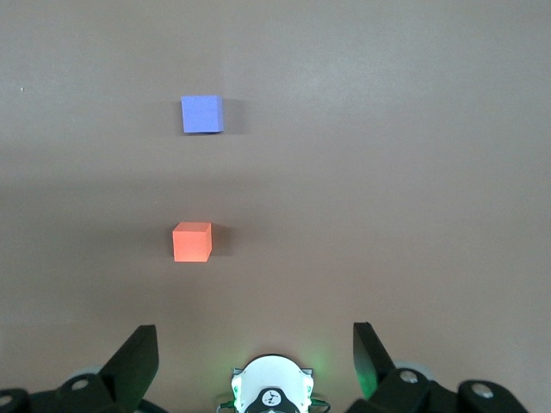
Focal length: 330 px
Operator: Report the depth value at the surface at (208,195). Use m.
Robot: 0.657m.
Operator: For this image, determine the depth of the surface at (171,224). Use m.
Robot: 0.673m.
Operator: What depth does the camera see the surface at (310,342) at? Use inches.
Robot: 29.3in.
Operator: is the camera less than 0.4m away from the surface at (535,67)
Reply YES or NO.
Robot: NO.
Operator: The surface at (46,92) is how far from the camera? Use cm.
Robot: 60.7cm.
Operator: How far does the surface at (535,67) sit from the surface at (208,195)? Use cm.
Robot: 64.5cm.
